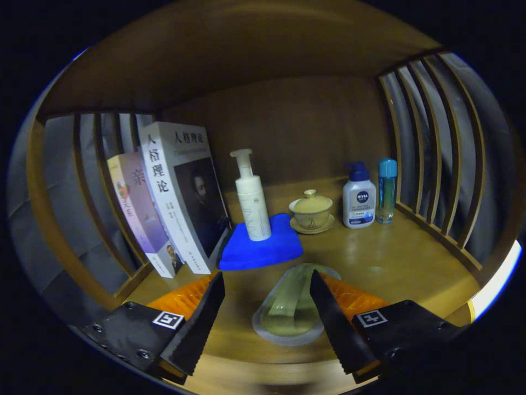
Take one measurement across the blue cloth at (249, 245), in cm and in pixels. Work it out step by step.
Real size: about 12.8 cm
Opposite edges: (223, 252), (297, 234)
Apparent size = sqrt((297 - 223)^2 + (252 - 234)^2) = 76 px
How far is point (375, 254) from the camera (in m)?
0.24
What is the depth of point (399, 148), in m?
0.29
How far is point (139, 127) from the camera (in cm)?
27.4
